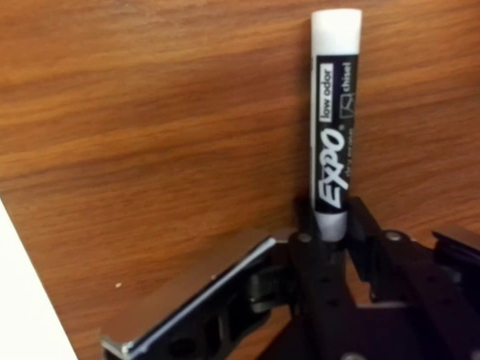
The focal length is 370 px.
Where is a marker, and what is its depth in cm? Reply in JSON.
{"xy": [336, 24], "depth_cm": 12.3}
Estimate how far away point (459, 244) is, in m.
0.119
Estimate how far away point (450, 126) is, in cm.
15.8
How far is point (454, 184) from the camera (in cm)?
16.8
